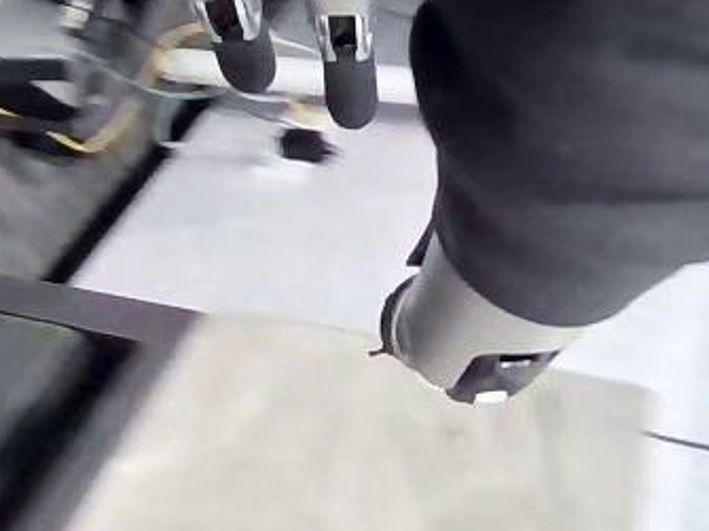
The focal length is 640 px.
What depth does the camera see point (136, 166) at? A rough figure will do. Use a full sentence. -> The camera is separated from point (136, 166) by 101 centimeters.
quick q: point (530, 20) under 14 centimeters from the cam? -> yep
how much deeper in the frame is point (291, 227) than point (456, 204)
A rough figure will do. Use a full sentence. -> Point (291, 227) sits deeper in the scene than point (456, 204), by 77 centimeters.
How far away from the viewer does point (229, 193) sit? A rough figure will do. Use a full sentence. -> Point (229, 193) sits 91 centimeters from the camera.
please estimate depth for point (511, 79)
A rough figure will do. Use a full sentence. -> The z-distance from the camera to point (511, 79) is 6 centimeters.
